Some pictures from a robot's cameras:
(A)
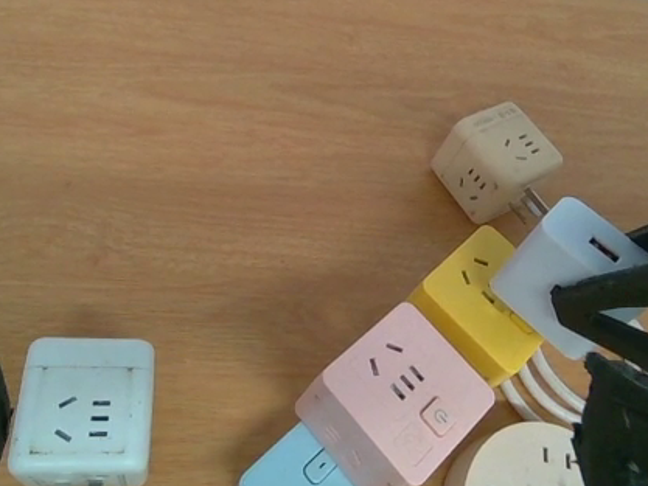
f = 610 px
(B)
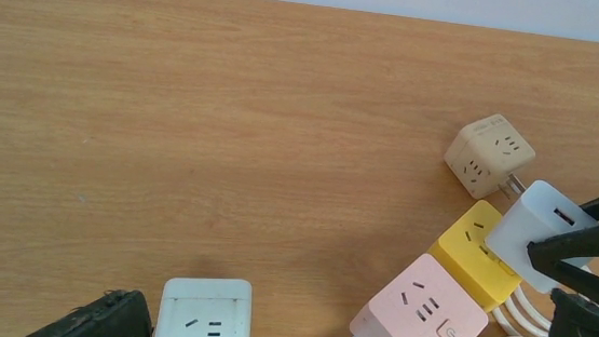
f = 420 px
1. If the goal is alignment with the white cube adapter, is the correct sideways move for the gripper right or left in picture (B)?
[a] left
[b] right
[b] right
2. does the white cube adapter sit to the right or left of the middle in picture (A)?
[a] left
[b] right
[b] right
